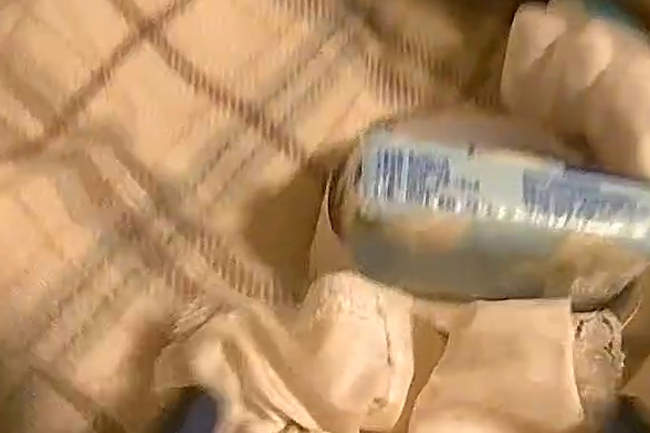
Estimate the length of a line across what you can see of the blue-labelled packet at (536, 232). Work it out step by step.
Actual size ≈ 7.4 cm
Opposite edges: (340, 167), (646, 269)
Apparent size = √((646 - 340)² + (269 - 167)²) = 323 px
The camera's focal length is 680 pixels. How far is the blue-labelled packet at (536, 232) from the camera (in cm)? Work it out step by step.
Depth = focal length × actual size / apparent size = 680 × 7.4 / 323 = 15.6 cm
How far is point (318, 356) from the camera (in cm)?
12.2
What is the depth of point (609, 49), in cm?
18.1
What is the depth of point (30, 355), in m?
0.133
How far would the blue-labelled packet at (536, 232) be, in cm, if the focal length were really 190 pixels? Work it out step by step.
Depth = focal length × actual size / apparent size = 190 × 7.4 / 323 = 4.4 cm
